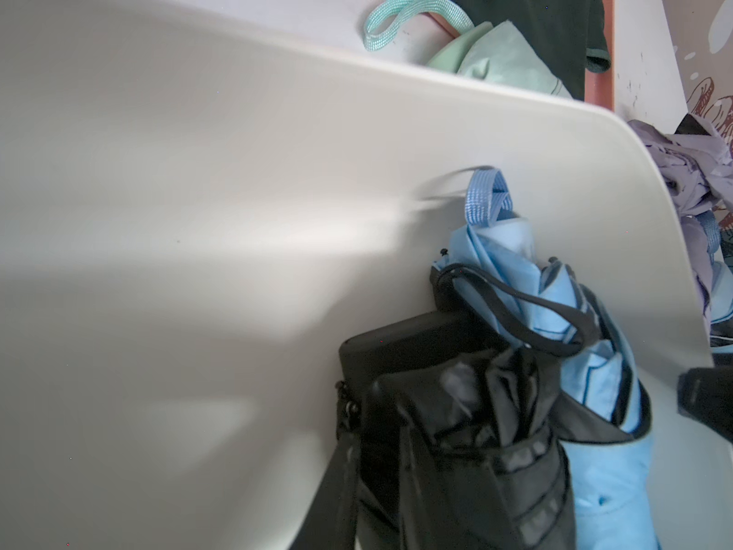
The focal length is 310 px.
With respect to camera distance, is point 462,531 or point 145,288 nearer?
point 462,531

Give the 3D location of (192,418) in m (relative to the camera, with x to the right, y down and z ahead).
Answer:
(-0.055, 0.042, 0.101)

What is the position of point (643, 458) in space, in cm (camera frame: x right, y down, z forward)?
(8.9, 5.5, 9.6)

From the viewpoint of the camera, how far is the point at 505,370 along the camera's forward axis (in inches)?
3.47

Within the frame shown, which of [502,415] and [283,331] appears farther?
[283,331]

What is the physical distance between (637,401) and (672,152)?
7.92 inches

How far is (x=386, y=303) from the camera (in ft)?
0.444

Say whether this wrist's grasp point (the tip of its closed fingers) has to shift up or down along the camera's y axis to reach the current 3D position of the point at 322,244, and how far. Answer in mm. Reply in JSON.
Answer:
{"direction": "up", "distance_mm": 60}

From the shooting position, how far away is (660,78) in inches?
14.77

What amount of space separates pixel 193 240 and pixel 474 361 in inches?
3.74

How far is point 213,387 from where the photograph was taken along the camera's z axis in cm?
10.5

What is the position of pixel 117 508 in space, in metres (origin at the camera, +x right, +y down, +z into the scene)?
(-0.070, 0.061, 0.091)

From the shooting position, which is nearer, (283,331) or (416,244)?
(283,331)

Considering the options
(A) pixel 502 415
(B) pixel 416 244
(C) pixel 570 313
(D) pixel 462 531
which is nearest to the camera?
(D) pixel 462 531

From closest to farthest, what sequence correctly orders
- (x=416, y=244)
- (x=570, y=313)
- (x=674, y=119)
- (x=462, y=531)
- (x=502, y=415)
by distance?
1. (x=462, y=531)
2. (x=502, y=415)
3. (x=570, y=313)
4. (x=416, y=244)
5. (x=674, y=119)

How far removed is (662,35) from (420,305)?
56.8 centimetres

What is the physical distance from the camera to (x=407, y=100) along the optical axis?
6.9cm

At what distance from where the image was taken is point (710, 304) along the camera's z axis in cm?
22.7

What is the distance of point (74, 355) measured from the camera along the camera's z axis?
9.0 centimetres

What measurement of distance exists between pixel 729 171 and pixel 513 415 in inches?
11.65

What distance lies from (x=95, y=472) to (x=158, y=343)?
3.4cm

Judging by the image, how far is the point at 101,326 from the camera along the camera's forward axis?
0.093 m

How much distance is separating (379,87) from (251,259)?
7.2 centimetres

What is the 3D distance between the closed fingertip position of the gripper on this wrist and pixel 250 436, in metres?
0.046

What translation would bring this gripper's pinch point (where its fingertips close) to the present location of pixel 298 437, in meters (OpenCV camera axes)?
(-0.029, 0.007, 0.019)

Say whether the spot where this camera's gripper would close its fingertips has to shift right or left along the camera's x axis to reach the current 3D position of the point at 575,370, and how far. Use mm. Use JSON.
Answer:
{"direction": "right", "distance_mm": 64}

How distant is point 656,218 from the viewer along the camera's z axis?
0.118 m
